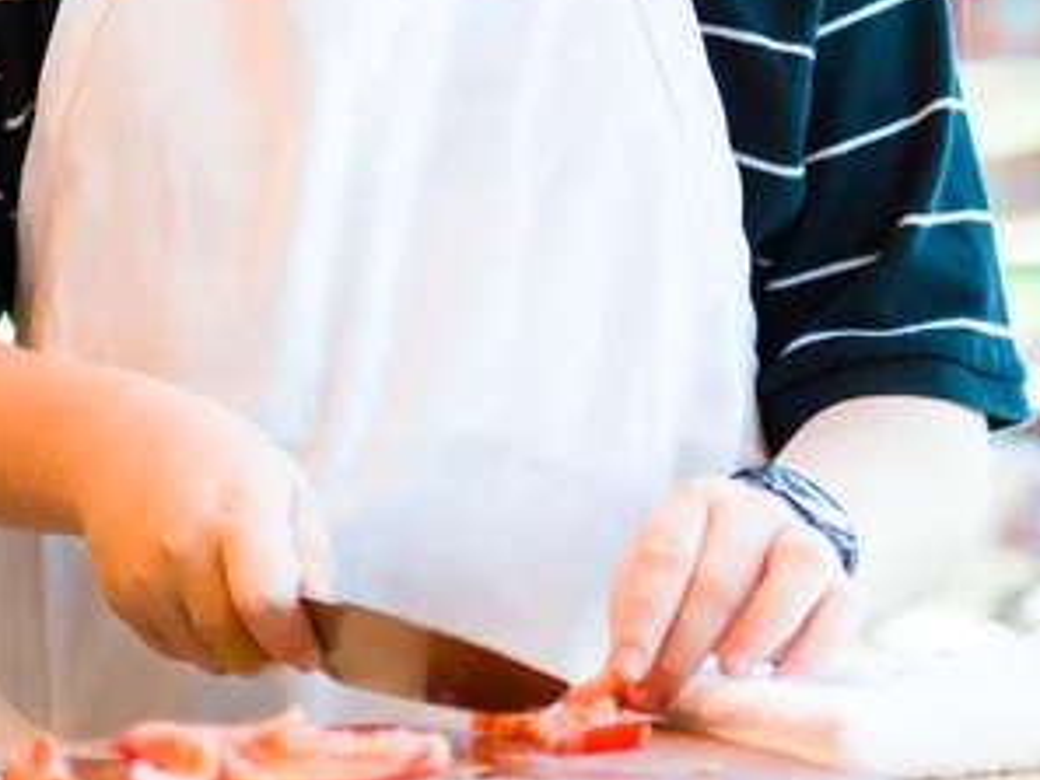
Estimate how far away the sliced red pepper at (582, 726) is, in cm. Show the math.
Endpoints: (529, 732), (649, 720)
Actual span: about 3.6 cm
Apparent span = sqrt((649 - 529)^2 + (732 - 720)^2) = 121 px
Focal length: about 5220 px
Distance = focal length * actual span / apparent span = 5220 * 3.6 / 121 = 155.3 cm
